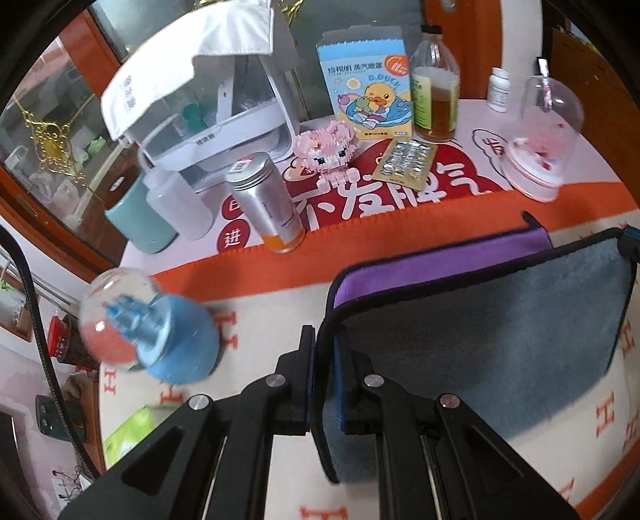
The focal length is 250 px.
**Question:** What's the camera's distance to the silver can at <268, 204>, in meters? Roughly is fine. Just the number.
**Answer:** 0.23

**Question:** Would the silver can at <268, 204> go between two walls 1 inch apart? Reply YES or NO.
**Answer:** NO

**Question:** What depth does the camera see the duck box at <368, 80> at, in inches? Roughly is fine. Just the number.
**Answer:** 10

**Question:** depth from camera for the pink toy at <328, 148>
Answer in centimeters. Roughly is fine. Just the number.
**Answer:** 27

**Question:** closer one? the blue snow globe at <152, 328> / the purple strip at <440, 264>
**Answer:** blue snow globe

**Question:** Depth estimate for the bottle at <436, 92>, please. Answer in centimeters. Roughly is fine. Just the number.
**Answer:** 25

